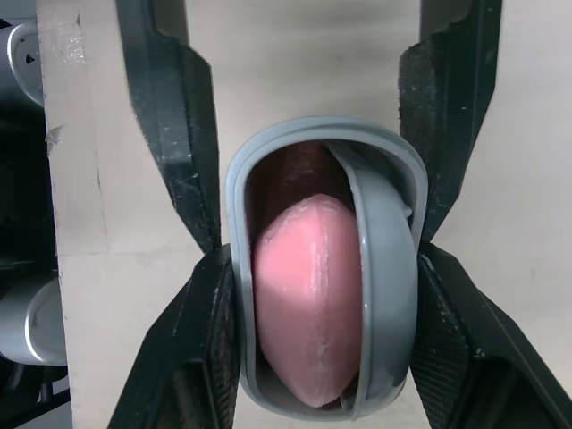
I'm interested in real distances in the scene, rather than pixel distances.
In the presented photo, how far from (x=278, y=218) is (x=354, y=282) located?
2.0cm

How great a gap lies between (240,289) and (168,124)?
0.037 metres

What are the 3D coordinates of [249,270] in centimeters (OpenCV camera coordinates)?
(-0.8, 1.1, 7.1)

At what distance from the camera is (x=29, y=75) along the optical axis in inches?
11.96

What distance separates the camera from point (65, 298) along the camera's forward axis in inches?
8.02

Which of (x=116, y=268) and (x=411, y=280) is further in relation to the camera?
(x=116, y=268)

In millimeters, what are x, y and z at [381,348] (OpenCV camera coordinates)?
(17, 24, 64)

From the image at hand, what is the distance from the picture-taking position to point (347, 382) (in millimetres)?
68

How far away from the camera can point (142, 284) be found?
0.658 feet

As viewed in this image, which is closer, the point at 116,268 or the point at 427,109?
the point at 427,109

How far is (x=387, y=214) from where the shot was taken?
0.064 meters

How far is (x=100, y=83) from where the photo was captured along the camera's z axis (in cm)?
20.5

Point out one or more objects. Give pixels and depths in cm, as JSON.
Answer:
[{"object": "pink soap bar", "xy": [307, 295], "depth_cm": 6.1}, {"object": "grey lid", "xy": [389, 286], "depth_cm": 6.2}]

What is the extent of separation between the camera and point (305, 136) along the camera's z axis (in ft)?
0.202

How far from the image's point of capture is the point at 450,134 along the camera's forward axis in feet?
0.238

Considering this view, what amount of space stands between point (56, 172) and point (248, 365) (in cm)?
19.3

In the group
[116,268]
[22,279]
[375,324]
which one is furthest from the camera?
[22,279]
